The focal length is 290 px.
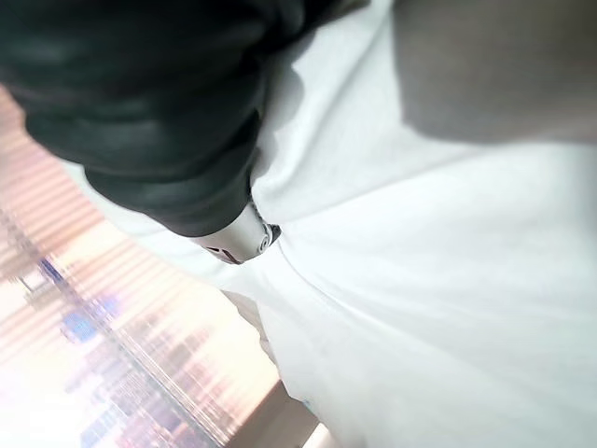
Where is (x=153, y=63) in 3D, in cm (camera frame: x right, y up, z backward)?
(-4.5, 6.0, -10.2)

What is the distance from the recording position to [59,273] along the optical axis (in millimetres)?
1191

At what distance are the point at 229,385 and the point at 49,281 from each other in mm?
890

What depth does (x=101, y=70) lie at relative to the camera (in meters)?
0.097

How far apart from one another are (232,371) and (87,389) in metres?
0.598

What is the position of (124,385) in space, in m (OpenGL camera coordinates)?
(-0.670, -0.619, -1.241)

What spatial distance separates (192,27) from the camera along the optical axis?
0.331ft

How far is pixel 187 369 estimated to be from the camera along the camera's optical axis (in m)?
1.359

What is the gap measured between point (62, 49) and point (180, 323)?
4.686 feet

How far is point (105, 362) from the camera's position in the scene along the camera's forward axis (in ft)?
4.014

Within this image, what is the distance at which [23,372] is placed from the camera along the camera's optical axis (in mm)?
1093

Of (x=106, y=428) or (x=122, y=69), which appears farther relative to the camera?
(x=106, y=428)

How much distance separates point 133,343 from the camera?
128.1 cm

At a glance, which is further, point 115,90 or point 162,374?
point 162,374

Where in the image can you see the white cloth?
(447, 261)

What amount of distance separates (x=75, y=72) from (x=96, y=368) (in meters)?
1.435

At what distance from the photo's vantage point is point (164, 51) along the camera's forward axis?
101 millimetres
